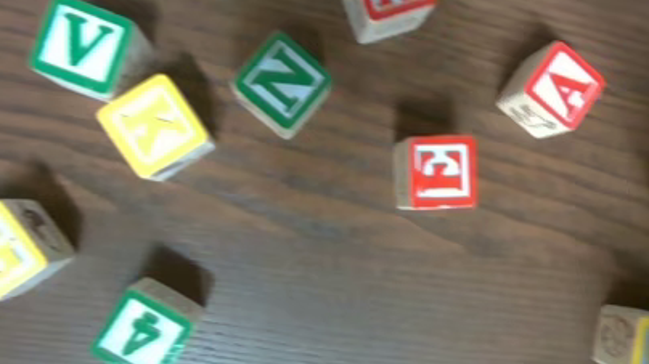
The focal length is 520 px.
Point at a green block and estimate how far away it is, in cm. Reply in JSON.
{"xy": [281, 84], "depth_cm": 20.6}
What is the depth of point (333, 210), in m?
0.242
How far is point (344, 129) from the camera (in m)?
0.242
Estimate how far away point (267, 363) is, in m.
0.240
